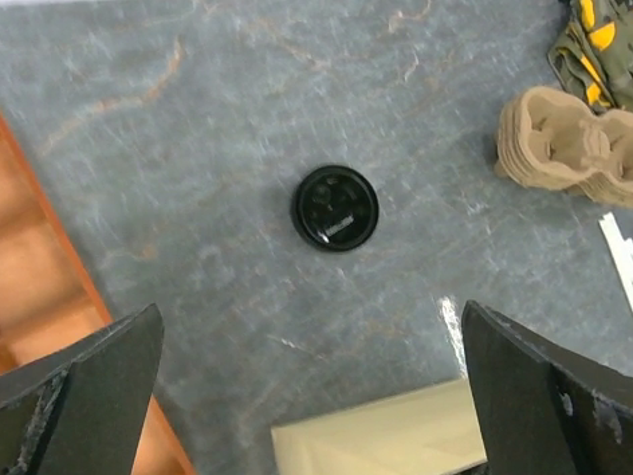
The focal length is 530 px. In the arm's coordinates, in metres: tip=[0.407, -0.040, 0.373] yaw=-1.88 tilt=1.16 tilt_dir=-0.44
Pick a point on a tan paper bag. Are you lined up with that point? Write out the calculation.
Tan paper bag: at (354, 467)
Going straight down, the gripper lands at: (204, 368)
Gap right in the image ≈ 0.071 m
Gap up in the image ≈ -0.064 m
Image right, in the arm's axes = (cos(yaw), sin(yaw)) = (cos(-1.88), sin(-1.88)) = (-0.304, -0.953)
Image up, in the arm's axes = (-sin(yaw), cos(yaw)) = (0.953, -0.304)
Move = gap right * image right + gap up * image up = 0.071 * (-0.304, -0.953) + (-0.064) * (0.953, -0.304) = (-0.083, -0.048) m
Target = tip + move = (0.407, -0.040) + (-0.083, -0.048) = (0.324, -0.088) m
Length of the move = sqrt((-0.083)^2 + (-0.048)^2) = 0.096 m
Lined up (within 0.02 m)? 0.096 >= 0.02, so no
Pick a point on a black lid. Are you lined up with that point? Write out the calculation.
Black lid: at (333, 207)
Going straight down, the gripper lands at: (204, 368)
Gap right in the image ≈ 0.119 m
Gap up in the image ≈ 0.162 m
Image right, in the arm's axes = (cos(yaw), sin(yaw)) = (cos(-1.88), sin(-1.88)) = (-0.304, -0.953)
Image up, in the arm's axes = (-sin(yaw), cos(yaw)) = (0.953, -0.304)
Move = gap right * image right + gap up * image up = 0.119 * (-0.304, -0.953) + 0.162 * (0.953, -0.304) = (0.118, -0.163) m
Target = tip + move = (0.407, -0.040) + (0.118, -0.163) = (0.525, -0.203) m
Length of the move = sqrt(0.118^2 + (-0.163)^2) = 0.201 m
Lined up (within 0.02 m)? 0.201 >= 0.02, so no
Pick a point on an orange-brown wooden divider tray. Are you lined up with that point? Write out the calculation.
Orange-brown wooden divider tray: at (0, 247)
Going straight down, the gripper lands at: (204, 368)
Gap right in the image ≈ -0.179 m
Gap up in the image ≈ 0.098 m
Image right, in the arm's axes = (cos(yaw), sin(yaw)) = (cos(-1.88), sin(-1.88)) = (-0.304, -0.953)
Image up, in the arm's axes = (-sin(yaw), cos(yaw)) = (0.953, -0.304)
Move = gap right * image right + gap up * image up = -0.179 * (-0.304, -0.953) + 0.098 * (0.953, -0.304) = (0.148, 0.141) m
Target = tip + move = (0.407, -0.040) + (0.148, 0.141) = (0.555, 0.101) m
Length of the move = sqrt(0.148^2 + 0.141^2) = 0.204 m
Lined up (within 0.02 m)? 0.204 >= 0.02, so no
